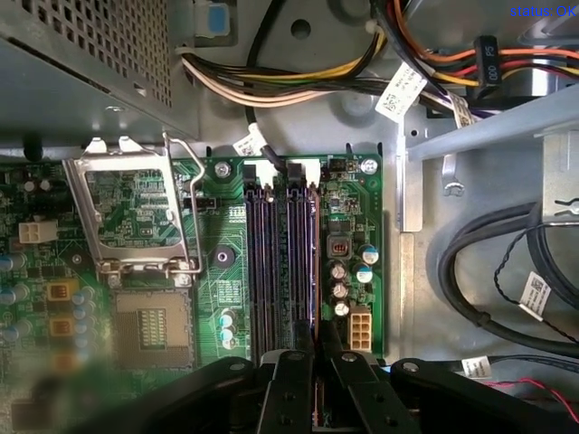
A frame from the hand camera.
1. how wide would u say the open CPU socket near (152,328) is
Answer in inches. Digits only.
1.6
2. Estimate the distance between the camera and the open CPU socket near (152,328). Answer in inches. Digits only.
7.2
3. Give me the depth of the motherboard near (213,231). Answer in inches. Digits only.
7.1
